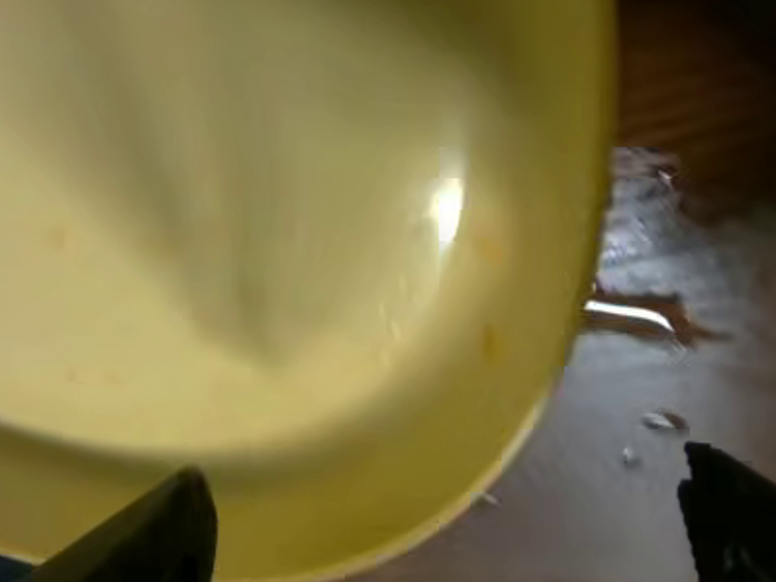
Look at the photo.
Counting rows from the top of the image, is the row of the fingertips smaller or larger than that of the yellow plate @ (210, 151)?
The row number is larger for the fingertips.
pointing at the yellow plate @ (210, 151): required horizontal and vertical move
Shift 38mm to the left and 45mm up.
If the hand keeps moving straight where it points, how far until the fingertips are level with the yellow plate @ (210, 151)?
Roughly 36mm.
